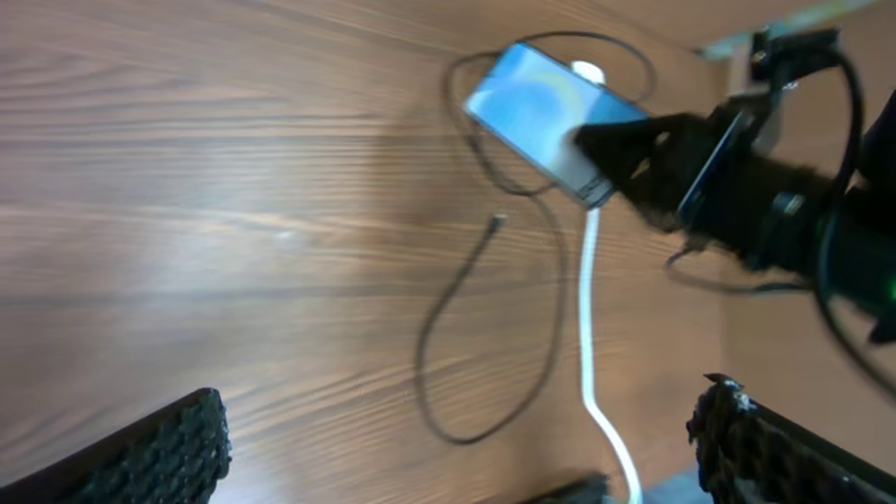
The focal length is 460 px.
Operator: if the hand moves 10 cm straight ahead, does it still fall short of the phone near (534,102)
Write 1 for yes and 0 for no.
Robot: 1
Operator: How much higher or lower than the tool line is the phone near (534,102), as seen by the wrist camera? Use a full sentence.
Robot: To line the gripper up with the phone near (534,102) in its own frame, it must move 2.0 cm up.
Operator: Is the phone near (534,102) leftward or rightward of the gripper? Use a full sentence.
Robot: To grasp the phone near (534,102), the jaws have to slide right.
